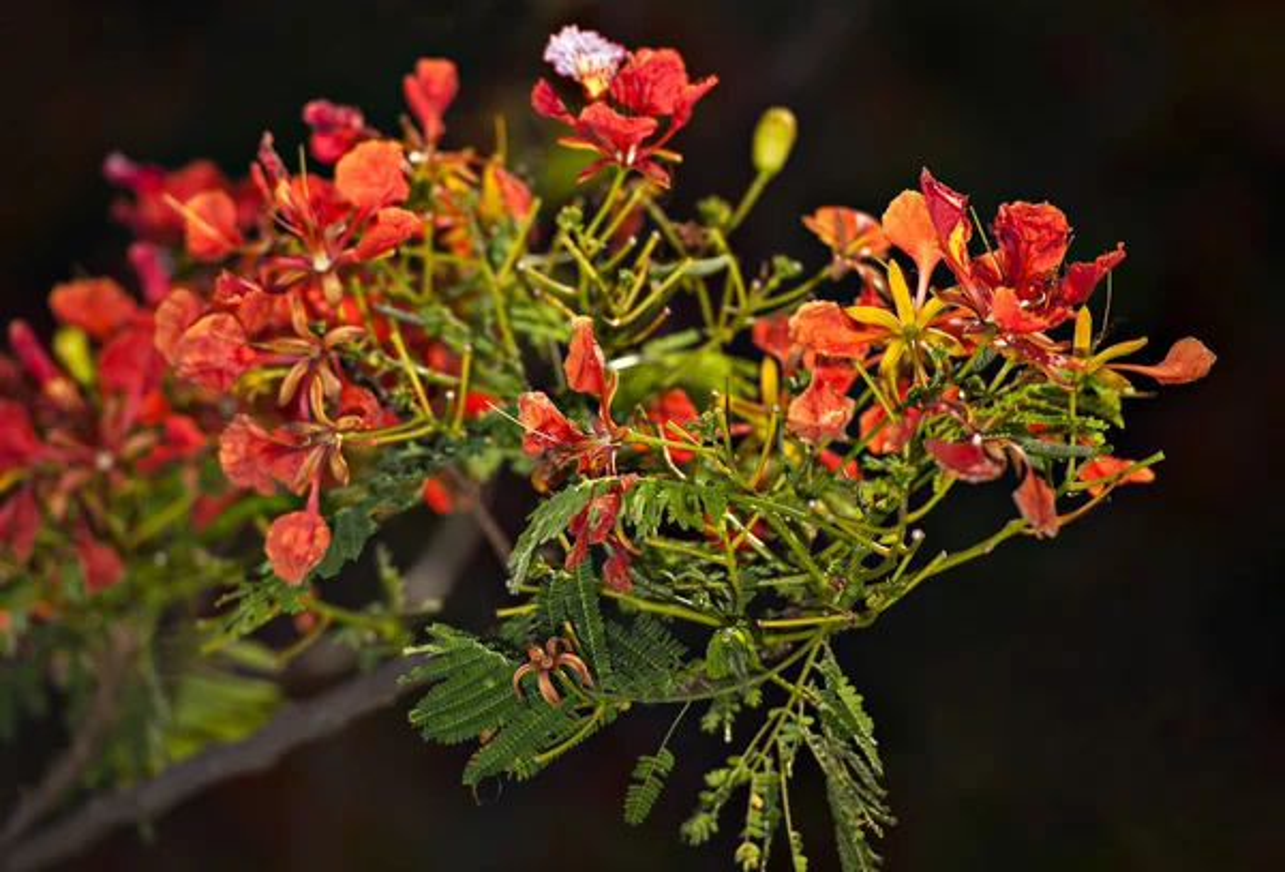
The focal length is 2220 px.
- What's the range from the camera to the red flower at (1016, 268)? No need to be exact. Write numbers in words.
- ninety-six centimetres
- longest dimension the red petal at (1178, 363)
No need to be exact. Write numbers in words.
- four centimetres
- For this image, determine the depth of the red petal at (1178, 363). No need to be exact. Write numbers in words.
- ninety-six centimetres
- If you measured straight from the red petal at (1178, 363) to the red flower at (1016, 268) with a ruler, what would you get? No need to be exact. Write numbers in words.
- eight centimetres
